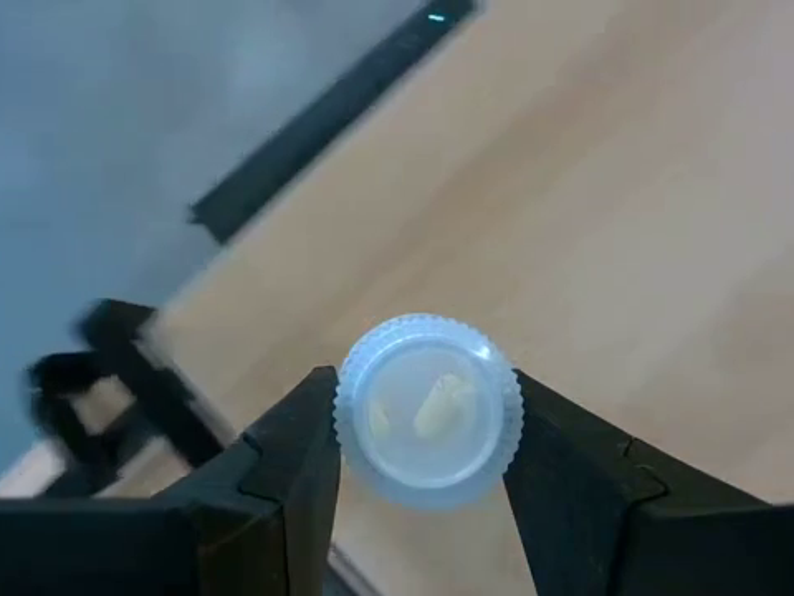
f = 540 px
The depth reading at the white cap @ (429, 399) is 86 millimeters.
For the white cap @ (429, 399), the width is 31 millimeters.
